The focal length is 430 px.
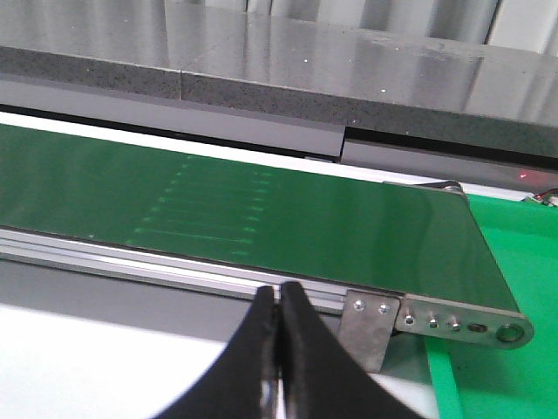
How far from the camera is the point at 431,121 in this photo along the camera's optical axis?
534 mm

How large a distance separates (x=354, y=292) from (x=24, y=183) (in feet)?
0.853

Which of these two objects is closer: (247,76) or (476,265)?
(476,265)

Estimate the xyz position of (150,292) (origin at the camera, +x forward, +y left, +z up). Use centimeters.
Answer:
(34.7, 10.1, -7.5)

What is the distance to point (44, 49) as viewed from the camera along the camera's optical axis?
21.82 inches

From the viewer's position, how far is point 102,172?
36.1 cm

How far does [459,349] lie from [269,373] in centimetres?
29.8

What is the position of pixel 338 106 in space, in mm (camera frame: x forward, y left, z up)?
(539, -78, 116)

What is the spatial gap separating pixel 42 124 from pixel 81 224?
0.358 meters

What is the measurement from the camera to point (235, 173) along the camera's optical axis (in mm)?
385

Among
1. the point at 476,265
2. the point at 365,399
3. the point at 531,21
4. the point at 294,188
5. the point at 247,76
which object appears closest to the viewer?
the point at 365,399

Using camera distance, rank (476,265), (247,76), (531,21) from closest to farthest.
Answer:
(476,265) < (247,76) < (531,21)

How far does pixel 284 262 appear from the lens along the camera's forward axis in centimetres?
28.6

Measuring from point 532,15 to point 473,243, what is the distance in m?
0.905

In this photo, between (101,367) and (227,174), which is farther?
(227,174)

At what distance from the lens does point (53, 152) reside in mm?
381

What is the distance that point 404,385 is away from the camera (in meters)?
0.298

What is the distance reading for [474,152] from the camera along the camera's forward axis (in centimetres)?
56.6

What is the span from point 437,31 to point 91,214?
38.64 inches

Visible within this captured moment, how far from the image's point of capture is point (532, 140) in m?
0.528

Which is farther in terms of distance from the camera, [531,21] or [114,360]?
[531,21]

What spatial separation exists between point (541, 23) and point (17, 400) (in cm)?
117.7

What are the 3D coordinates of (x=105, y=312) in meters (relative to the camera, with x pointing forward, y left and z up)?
(0.325, 0.129, -0.085)
